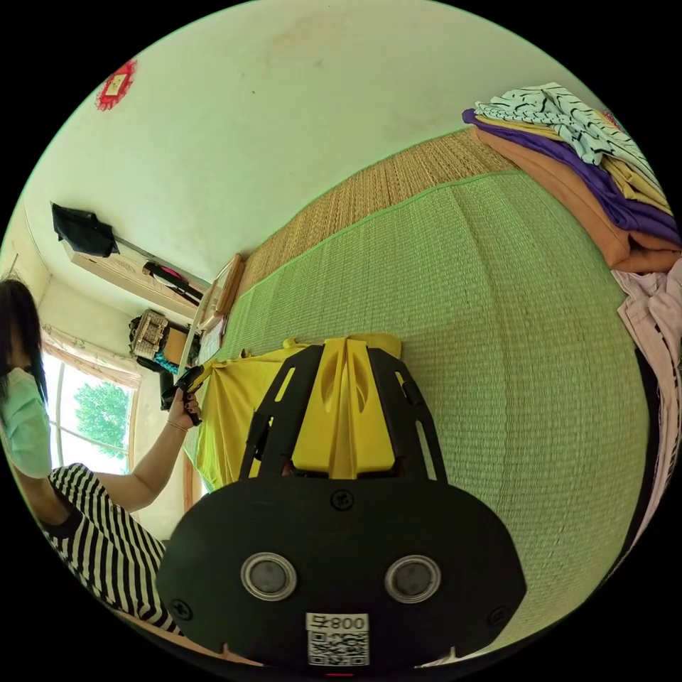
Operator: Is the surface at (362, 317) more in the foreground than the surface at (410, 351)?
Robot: No.
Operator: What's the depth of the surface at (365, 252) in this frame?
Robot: Along the camera's viewing axis, the surface at (365, 252) is 43.2 cm out.
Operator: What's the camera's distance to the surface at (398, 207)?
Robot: Looking through the camera, the surface at (398, 207) is about 40.9 cm away.
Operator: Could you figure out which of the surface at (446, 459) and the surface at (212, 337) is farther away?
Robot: Given the surface at (446, 459) and the surface at (212, 337), the farther one from the lens is the surface at (212, 337).
